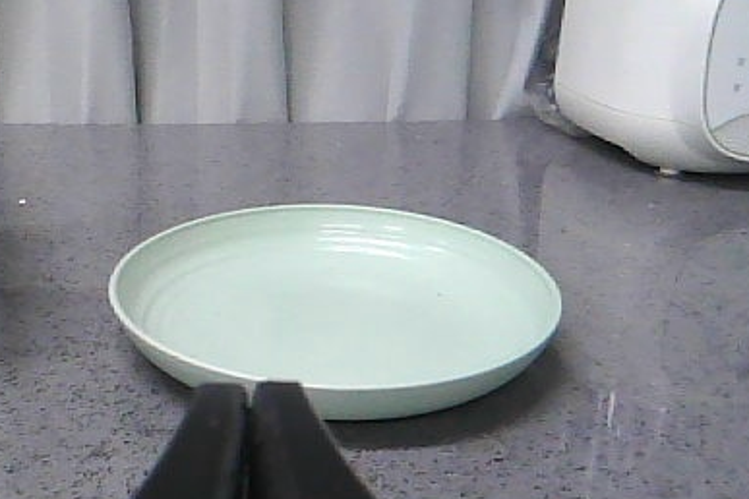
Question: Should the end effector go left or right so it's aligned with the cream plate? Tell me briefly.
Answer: For alignment with the cream plate, the direction of travel is right.

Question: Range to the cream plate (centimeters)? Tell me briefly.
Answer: In this image, the depth of the cream plate is roughly 45.1 centimeters.

